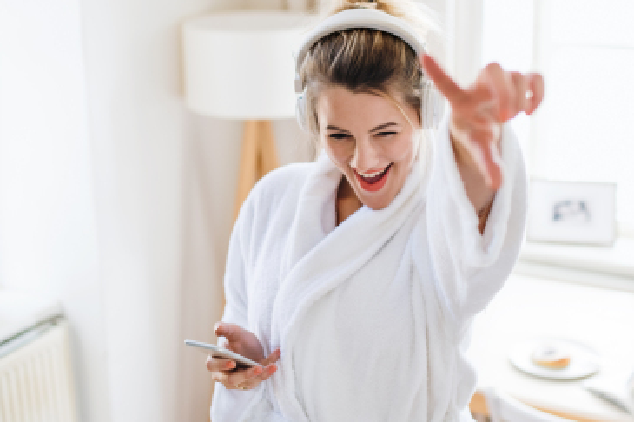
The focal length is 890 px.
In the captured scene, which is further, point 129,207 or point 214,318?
point 214,318

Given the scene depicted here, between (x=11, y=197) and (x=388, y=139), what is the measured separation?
4.94 ft

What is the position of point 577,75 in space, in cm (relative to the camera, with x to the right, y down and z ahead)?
(84, -44, 283)

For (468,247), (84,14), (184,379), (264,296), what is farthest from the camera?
(184,379)

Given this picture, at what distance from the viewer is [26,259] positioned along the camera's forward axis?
2431 millimetres

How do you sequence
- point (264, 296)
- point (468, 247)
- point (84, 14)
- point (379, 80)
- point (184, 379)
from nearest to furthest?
point (468, 247), point (379, 80), point (264, 296), point (84, 14), point (184, 379)

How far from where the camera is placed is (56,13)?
2.17m

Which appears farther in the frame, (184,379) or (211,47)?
(184,379)

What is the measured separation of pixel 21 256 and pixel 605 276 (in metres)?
1.71

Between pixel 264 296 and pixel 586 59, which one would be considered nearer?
pixel 264 296

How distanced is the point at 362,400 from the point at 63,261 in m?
1.32

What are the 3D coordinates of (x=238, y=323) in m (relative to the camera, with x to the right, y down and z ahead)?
(-0.13, 0.19, 1.50)

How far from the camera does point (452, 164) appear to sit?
2.91 feet

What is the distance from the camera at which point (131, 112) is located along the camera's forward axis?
2.37 meters

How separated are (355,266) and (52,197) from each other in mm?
1283

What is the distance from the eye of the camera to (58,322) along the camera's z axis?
241 cm

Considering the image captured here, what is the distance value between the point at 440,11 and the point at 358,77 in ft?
4.65

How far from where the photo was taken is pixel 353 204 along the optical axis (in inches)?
54.9

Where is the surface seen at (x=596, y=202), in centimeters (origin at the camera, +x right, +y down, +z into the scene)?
(88, -3, 276)

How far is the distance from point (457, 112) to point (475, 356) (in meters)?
1.59

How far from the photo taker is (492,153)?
0.70m

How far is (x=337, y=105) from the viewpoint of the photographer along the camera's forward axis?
1168mm

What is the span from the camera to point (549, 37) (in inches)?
110
